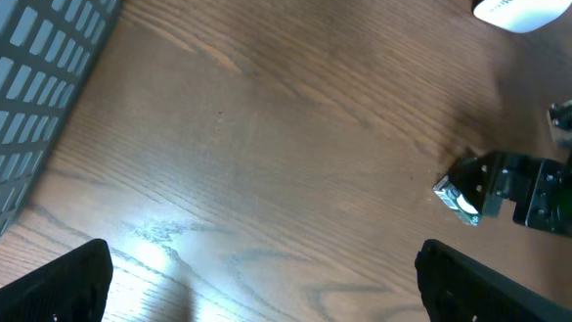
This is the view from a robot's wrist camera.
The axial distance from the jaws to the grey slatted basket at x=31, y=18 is 6.1 inches.
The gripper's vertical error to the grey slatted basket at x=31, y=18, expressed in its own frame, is 2.2 inches up.
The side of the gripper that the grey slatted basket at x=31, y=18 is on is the left.
